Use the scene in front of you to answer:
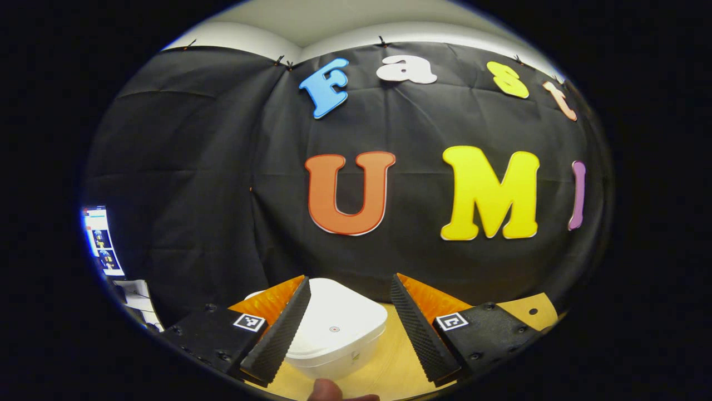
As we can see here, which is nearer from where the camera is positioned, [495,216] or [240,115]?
[495,216]

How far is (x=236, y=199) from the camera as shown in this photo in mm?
626

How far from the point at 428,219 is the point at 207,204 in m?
0.797

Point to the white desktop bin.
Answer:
(334,340)

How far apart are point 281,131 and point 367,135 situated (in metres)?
0.376

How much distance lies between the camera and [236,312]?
6.5 cm

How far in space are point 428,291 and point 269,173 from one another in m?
0.711

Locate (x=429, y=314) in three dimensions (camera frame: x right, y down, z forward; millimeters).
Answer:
(42, 70, 78)

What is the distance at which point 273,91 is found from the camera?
0.664m

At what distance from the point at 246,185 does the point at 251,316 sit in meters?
0.741

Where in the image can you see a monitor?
(100, 243)

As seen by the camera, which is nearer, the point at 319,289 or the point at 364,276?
the point at 319,289

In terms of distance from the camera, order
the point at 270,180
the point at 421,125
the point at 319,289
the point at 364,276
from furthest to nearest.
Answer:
1. the point at 270,180
2. the point at 364,276
3. the point at 421,125
4. the point at 319,289

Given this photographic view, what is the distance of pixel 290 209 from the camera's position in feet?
2.032

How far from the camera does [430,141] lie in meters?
0.467

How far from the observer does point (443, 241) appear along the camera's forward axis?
1.509 ft

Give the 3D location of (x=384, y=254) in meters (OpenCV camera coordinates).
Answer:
(0.089, 0.164, 0.517)

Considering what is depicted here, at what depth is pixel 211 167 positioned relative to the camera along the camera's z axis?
53.0cm

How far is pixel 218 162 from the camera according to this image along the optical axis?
551 millimetres
